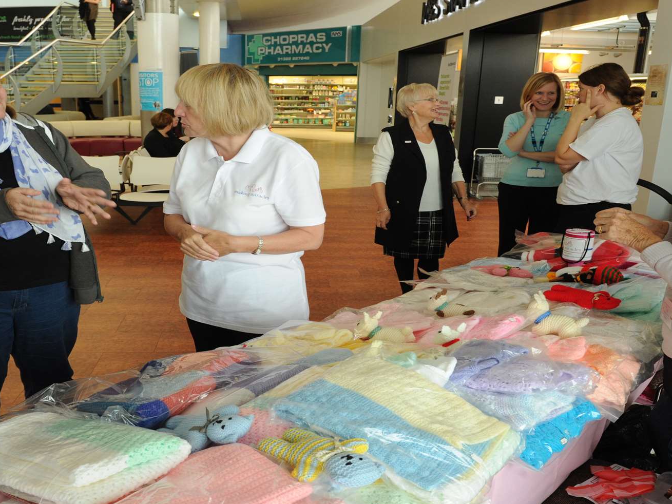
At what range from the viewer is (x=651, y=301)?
202cm

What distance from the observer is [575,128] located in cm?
343

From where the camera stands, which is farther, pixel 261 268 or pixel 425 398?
pixel 261 268

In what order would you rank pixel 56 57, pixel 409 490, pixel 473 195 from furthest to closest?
1. pixel 56 57
2. pixel 473 195
3. pixel 409 490

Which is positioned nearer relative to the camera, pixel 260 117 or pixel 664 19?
pixel 260 117

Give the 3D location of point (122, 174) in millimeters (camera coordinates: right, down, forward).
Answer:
(-2681, -971, 7834)

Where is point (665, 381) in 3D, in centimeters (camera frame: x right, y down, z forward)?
(88, 34, 163)

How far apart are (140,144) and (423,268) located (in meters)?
8.94

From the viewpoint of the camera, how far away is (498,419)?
1.29 m

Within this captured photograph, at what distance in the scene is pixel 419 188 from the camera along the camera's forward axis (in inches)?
142

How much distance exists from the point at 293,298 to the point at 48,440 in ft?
3.76

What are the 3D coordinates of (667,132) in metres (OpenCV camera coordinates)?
(2.66, -0.96, 4.92)

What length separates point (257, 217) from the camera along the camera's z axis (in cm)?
197

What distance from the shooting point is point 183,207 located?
83.5 inches

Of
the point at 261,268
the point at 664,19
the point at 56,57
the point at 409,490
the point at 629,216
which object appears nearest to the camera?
the point at 409,490

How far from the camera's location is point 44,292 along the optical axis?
2.03 meters

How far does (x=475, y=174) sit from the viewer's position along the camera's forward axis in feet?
33.2

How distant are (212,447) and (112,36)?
55.3 ft

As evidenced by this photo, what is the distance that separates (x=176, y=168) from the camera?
6.94 ft

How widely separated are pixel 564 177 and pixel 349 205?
5581 millimetres

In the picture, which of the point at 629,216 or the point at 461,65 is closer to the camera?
the point at 629,216

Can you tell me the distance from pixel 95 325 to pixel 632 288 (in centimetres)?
333

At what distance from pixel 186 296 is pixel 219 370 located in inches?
29.2
